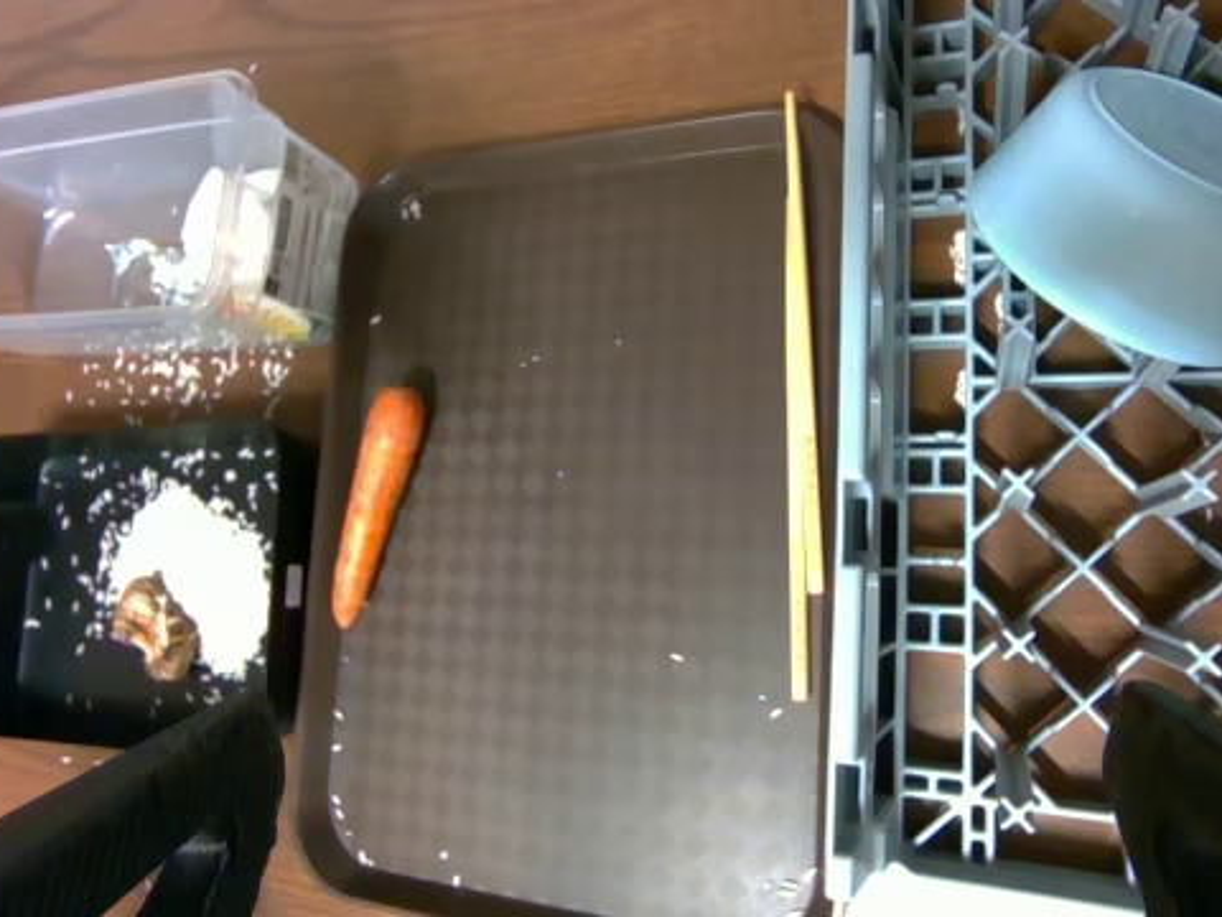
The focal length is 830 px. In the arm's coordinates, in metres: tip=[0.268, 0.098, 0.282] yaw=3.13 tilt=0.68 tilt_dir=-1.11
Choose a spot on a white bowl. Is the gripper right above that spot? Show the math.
White bowl: at (1149, 205)
Spot straight below the gripper: (911, 639)
Gap right in the image ≈ 0.083 m
Gap up in the image ≈ 0.134 m
Image right, in the arm's axes = (cos(yaw), sin(yaw)) = (cos(3.13), sin(3.13)) = (-1.000, 0.012)
Image up, in the arm's axes = (-sin(yaw), cos(yaw)) = (-0.012, -1.000)
Move = gap right · image right + gap up · image up = 0.083 · (-1.000, 0.012) + 0.134 · (-0.012, -1.000) = (-0.085, -0.133) m
Target = tip + move = (0.268, 0.098) + (-0.085, -0.133) = (0.183, -0.035) m
Distance to move = √((-0.085)² + (-0.133)²) = 0.158 m
Lined up (within 0.02 m)? 0.158 ≥ 0.02, so no
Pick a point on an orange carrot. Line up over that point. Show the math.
Orange carrot: at (393, 436)
Spot straight below the gripper: (911, 639)
Gap right in the image ≈ -0.265 m
Gap up in the image ≈ 0.100 m
Image right, in the arm's axes = (cos(yaw), sin(yaw)) = (cos(3.13), sin(3.13)) = (-1.000, 0.012)
Image up, in the arm's axes = (-sin(yaw), cos(yaw)) = (-0.012, -1.000)
Move = gap right · image right + gap up · image up = -0.265 · (-1.000, 0.012) + 0.100 · (-0.012, -1.000) = (0.264, -0.103) m
Target = tip + move = (0.268, 0.098) + (0.264, -0.103) = (0.532, -0.005) m
Distance to move = √(0.264² + (-0.103)²) = 0.283 m
Lined up to begin with (within 0.02 m)? 0.283 ≥ 0.02, so no
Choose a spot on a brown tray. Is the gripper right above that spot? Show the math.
Brown tray: at (561, 742)
Spot straight below the gripper: (911, 639)
Gap right in the image ≈ -0.173 m
Gap up in the image ≈ -0.056 m
Image right, in the arm's axes = (cos(yaw), sin(yaw)) = (cos(3.13), sin(3.13)) = (-1.000, 0.012)
Image up, in the arm's axes = (-sin(yaw), cos(yaw)) = (-0.012, -1.000)
Move = gap right · image right + gap up · image up = -0.173 · (-1.000, 0.012) + (-0.056) · (-0.012, -1.000) = (0.174, 0.054) m
Target = tip + move = (0.268, 0.098) + (0.174, 0.054) = (0.442, 0.152) m
Distance to move = √(0.174² + 0.054²) = 0.182 m
Lined up (within 0.02 m)? 0.182 ≥ 0.02, so no
